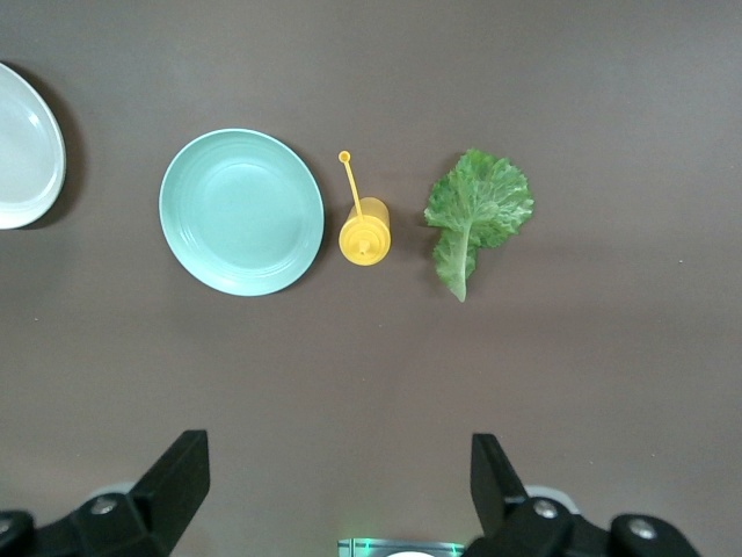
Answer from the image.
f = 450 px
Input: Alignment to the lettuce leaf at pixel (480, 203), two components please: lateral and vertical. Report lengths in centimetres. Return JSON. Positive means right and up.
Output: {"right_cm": 13.9, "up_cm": 10.7}
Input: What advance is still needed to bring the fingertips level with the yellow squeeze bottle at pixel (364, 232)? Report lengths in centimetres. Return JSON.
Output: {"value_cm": 25.1}
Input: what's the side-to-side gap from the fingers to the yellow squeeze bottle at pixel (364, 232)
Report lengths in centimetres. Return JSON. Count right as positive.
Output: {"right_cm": 0.5}
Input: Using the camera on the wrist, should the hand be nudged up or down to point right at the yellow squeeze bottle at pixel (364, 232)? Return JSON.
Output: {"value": "up"}
